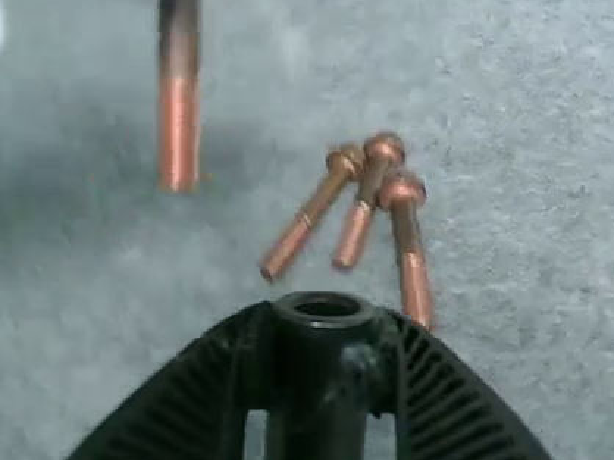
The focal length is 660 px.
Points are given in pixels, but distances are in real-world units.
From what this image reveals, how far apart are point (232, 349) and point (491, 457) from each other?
4.5 cm

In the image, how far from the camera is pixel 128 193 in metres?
0.327

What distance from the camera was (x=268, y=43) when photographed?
0.417 metres

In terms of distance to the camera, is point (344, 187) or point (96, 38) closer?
point (344, 187)

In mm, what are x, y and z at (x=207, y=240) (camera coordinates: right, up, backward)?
(-43, -4, -293)

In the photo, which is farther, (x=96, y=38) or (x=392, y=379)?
(x=96, y=38)

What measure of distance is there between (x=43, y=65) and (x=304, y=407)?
396 mm

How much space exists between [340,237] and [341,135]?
74mm

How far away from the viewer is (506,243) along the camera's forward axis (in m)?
0.262

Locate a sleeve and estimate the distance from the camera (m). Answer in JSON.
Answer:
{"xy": [315, 425], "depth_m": 0.113}

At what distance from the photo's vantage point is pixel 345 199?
0.977 ft

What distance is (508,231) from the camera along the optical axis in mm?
266

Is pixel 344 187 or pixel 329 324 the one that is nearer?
pixel 329 324

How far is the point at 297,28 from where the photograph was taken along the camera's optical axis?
0.425 m

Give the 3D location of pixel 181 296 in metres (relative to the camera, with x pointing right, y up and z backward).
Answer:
(-0.050, -0.026, -0.272)

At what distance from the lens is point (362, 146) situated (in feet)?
1.060

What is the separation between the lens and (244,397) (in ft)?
0.357

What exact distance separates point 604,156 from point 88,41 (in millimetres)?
343
